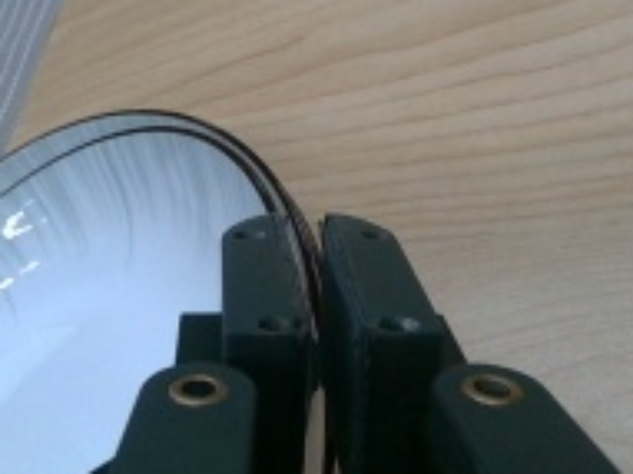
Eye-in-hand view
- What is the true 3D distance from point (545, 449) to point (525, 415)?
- My estimate is 5mm.
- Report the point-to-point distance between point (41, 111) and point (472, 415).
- Just about 278mm.
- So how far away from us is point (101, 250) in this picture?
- It's about 197mm away.
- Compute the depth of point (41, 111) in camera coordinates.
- That's 302mm.
